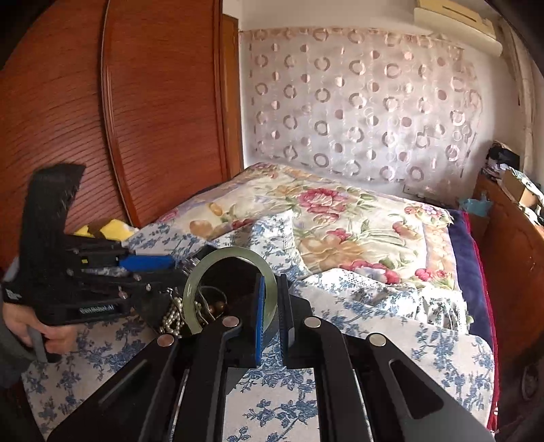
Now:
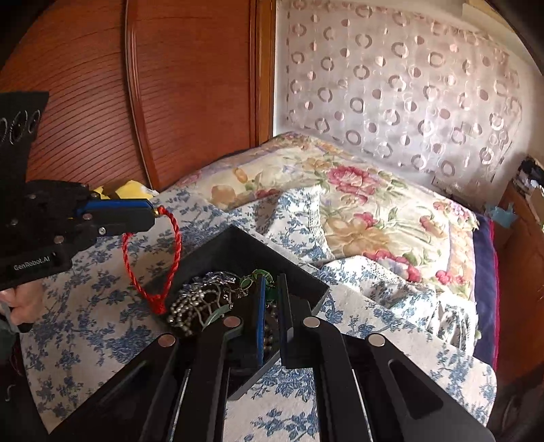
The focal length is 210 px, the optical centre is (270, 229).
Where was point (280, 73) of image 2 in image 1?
[245, 106]
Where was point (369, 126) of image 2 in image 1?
[335, 147]
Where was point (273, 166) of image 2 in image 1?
[245, 197]
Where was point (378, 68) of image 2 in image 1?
[338, 89]
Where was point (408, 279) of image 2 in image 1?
[387, 282]
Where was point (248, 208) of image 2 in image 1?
[225, 238]
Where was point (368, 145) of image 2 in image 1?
[336, 165]
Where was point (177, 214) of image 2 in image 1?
[160, 244]
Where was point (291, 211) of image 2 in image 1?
[266, 237]
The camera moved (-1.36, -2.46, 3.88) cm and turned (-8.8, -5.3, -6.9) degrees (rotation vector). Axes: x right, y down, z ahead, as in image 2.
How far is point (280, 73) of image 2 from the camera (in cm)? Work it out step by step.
In image 1: (245, 106)
Lens distortion: too large to triangulate
Depth ≈ 172.9 cm
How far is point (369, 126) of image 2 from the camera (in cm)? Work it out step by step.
In image 1: (335, 147)
Lens distortion: too large to triangulate
Depth ≈ 157.6 cm
